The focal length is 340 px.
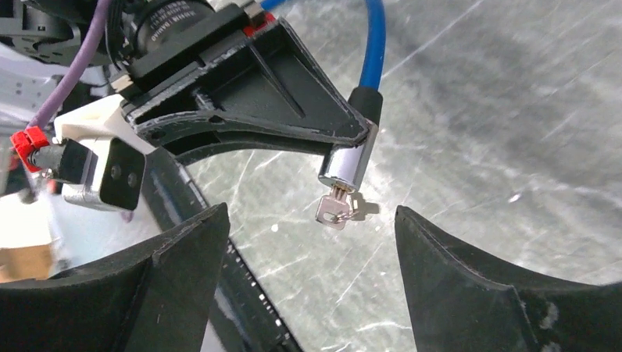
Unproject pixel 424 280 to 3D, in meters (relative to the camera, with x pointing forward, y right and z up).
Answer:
(0.103, 0.035, -0.032)

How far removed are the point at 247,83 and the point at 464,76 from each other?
0.194m

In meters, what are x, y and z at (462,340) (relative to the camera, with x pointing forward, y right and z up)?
(0.075, 0.034, -0.037)

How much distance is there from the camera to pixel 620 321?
3.9cm

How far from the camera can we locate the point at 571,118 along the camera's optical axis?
0.237 meters

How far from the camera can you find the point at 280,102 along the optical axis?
189mm

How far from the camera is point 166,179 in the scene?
22.82 inches

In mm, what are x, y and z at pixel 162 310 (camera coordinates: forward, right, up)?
(91, -39, -35)

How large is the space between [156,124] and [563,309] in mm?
181

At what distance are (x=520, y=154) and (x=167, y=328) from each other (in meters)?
0.268

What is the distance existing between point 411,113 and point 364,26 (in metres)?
0.109

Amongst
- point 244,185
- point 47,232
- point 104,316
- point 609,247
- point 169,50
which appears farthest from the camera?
point 47,232

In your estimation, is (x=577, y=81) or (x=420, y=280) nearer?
(x=420, y=280)

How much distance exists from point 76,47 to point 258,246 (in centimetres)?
28.8

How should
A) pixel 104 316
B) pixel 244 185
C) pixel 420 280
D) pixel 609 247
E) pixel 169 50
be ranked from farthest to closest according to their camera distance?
pixel 244 185 → pixel 609 247 → pixel 169 50 → pixel 420 280 → pixel 104 316

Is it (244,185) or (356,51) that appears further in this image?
(244,185)

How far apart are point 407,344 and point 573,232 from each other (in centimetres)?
17.3

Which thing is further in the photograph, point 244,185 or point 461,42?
point 244,185

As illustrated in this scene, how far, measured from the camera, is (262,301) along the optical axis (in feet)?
1.425

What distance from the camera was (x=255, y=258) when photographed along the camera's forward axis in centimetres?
44.4

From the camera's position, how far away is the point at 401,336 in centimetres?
31.9

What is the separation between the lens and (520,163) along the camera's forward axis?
0.258 meters

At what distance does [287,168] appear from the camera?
41.1 centimetres
